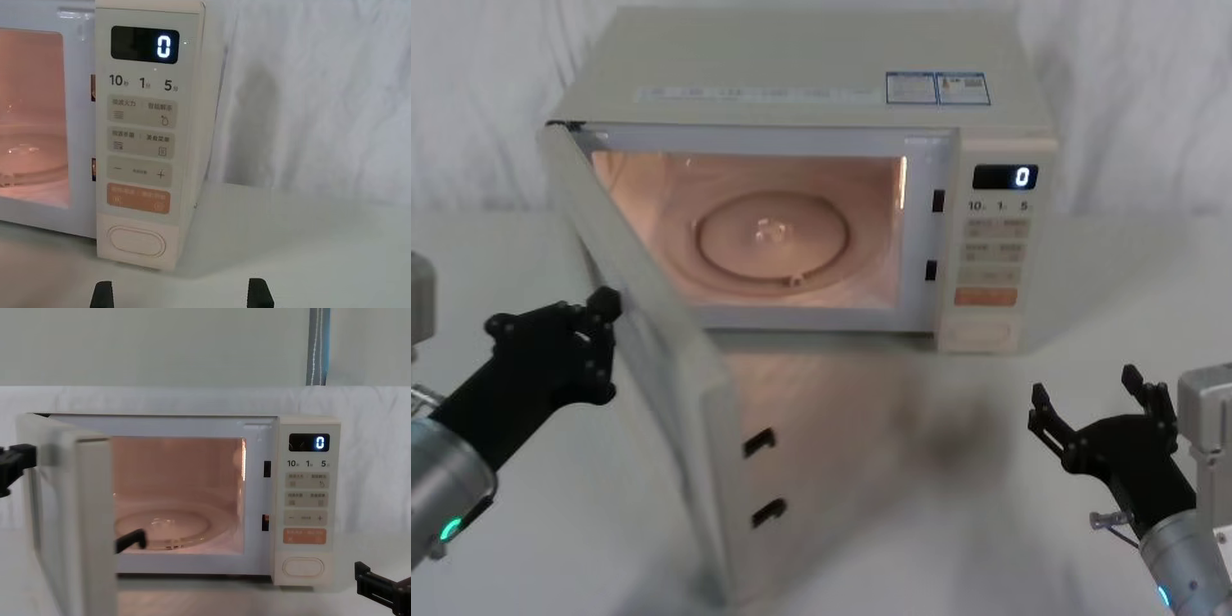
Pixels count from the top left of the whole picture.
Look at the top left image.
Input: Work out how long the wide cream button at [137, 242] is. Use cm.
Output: 5.8 cm or so.
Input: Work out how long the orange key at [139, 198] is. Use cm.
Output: 5.8 cm or so.
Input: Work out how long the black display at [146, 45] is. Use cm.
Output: 5.1 cm or so.
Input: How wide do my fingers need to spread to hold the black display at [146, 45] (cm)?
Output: Probably around 2.4 cm.
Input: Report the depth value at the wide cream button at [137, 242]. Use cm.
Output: Approximately 32.6 cm.
